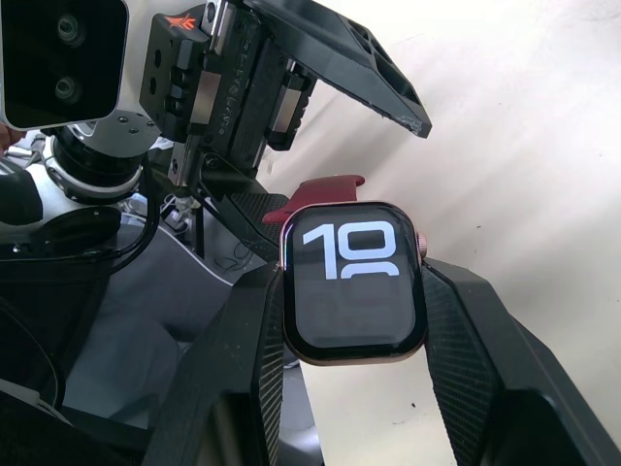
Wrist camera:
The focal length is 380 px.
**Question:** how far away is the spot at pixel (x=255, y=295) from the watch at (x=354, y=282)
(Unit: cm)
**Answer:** Best guess: 2.5 cm.

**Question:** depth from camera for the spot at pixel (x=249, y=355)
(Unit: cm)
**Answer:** The depth is 6.2 cm.

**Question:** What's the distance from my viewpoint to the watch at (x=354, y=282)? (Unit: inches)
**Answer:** Maybe 3.6 in.

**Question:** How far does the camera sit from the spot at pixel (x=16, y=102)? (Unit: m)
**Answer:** Estimated at 0.105 m.

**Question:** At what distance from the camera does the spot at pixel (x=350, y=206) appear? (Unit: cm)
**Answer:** 10.1 cm or so.

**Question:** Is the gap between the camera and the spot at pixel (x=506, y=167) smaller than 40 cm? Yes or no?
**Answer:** yes

